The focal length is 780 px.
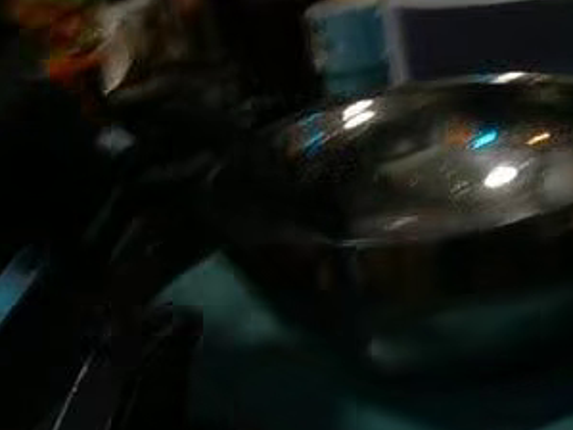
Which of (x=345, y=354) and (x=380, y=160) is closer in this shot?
(x=345, y=354)

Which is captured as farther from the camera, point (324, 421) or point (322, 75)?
point (322, 75)

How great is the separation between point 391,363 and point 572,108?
5.22 inches

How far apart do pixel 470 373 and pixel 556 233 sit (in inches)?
2.20

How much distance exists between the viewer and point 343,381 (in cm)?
25.8

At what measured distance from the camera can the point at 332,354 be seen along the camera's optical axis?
262mm

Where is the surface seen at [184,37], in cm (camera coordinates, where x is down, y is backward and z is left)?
(-17.9, -78.0, 10.0)

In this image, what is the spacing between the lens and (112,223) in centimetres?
26.4

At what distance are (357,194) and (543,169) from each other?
7.5 centimetres

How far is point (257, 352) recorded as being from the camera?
27.8 cm

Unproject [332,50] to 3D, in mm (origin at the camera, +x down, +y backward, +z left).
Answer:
(-145, -674, -42)

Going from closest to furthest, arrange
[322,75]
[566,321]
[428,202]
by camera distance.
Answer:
1. [566,321]
2. [428,202]
3. [322,75]

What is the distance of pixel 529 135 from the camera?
0.304 metres

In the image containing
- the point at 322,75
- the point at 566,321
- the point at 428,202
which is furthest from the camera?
the point at 322,75

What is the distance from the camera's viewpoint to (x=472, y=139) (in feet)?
1.039

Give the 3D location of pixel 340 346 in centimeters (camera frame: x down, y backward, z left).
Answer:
(4.2, -24.8, -1.8)

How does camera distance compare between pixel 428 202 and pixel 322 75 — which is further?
pixel 322 75

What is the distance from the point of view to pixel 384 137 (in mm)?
328

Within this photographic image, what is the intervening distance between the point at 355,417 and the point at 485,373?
43 millimetres

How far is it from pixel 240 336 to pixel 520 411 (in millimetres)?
106

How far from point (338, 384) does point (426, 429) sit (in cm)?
3.9

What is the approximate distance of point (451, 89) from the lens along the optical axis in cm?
32.8

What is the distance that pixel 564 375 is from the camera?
0.763ft
